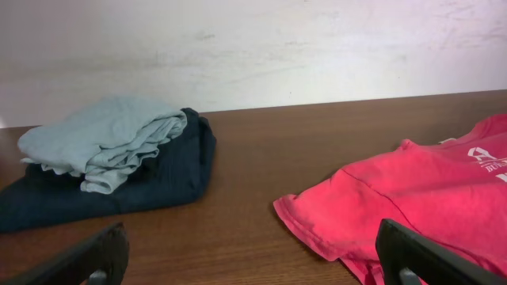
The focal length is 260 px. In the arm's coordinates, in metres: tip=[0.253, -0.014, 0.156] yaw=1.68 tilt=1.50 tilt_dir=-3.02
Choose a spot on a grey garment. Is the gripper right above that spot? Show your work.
Grey garment: at (103, 138)
Going straight down, the gripper lands: below the image
Offset right in the image ≈ -0.203 m
Offset up in the image ≈ 0.226 m
Image right, in the arm's axes = (cos(yaw), sin(yaw)) = (cos(1.68), sin(1.68)) = (-0.109, 0.994)
Image up, in the arm's axes = (-sin(yaw), cos(yaw)) = (-0.994, -0.109)
Move = offset right × image right + offset up × image up = -0.203 × (-0.109, 0.994) + 0.226 × (-0.994, -0.109) = (-0.203, -0.226) m
New position = tip + move = (0.253, -0.014) + (-0.203, -0.226) = (0.050, -0.240) m
Distance to move = √((-0.203)² + (-0.226)²) = 0.304 m
Lined up (within 0.02 m)? 0.304 ≥ 0.02, so no
